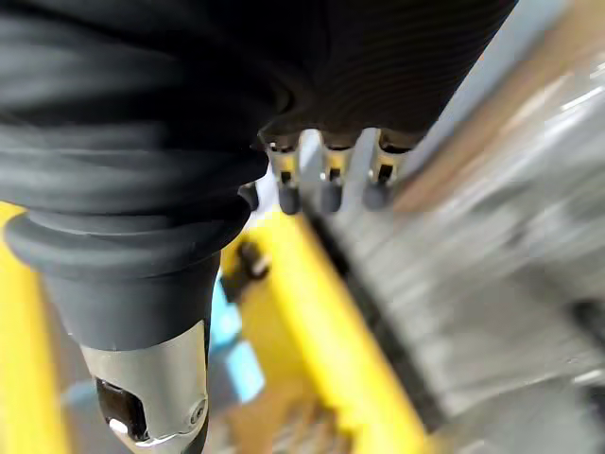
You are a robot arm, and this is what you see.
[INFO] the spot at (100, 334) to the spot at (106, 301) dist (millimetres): 10
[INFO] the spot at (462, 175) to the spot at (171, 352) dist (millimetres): 594
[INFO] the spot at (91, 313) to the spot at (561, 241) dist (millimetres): 607
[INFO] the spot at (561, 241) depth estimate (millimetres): 451
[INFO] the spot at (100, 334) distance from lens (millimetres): 66
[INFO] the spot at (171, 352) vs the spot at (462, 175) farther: spot at (462, 175)
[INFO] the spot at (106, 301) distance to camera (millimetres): 61
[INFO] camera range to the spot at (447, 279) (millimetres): 568
